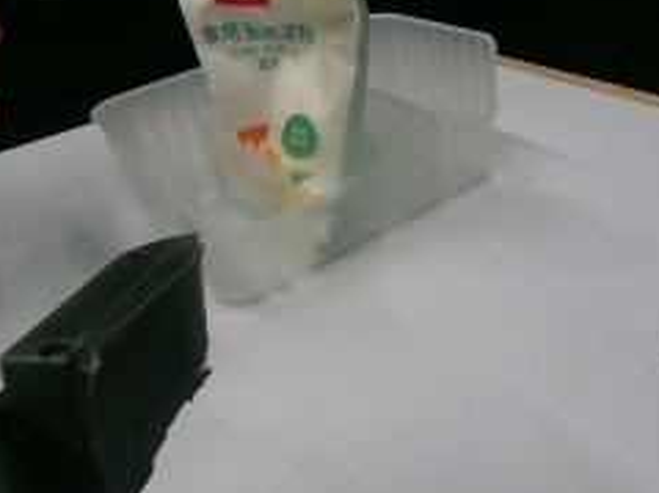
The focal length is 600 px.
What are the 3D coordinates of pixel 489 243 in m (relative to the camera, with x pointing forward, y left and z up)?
(0.358, -0.097, 0.002)

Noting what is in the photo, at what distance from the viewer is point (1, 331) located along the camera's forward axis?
0.362 meters

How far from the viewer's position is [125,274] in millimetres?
77

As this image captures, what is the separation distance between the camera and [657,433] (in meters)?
0.235

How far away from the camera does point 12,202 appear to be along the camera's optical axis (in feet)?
1.635

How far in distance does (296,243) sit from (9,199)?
0.295 metres

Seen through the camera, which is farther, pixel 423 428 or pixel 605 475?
pixel 423 428

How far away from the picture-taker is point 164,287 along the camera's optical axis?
0.076 meters

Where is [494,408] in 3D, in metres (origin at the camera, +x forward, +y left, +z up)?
(0.260, -0.073, -0.072)

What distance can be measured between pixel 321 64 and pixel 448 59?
0.457ft

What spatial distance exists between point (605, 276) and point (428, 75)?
0.206m

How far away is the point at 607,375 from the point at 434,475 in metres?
0.094

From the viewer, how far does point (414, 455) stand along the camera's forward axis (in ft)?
0.814

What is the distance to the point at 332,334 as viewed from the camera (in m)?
0.315

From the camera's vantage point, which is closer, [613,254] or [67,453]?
[67,453]

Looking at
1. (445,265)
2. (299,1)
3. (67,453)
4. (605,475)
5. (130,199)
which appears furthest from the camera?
(130,199)

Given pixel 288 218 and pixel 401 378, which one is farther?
pixel 288 218

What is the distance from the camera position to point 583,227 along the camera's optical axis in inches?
13.96

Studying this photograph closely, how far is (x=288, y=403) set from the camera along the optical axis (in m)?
0.283

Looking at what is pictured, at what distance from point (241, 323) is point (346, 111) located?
5.06 inches

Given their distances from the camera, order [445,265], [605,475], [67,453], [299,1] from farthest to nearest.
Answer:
[445,265] > [299,1] > [605,475] > [67,453]

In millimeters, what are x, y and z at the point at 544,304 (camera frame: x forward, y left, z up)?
(308, -114, -31)
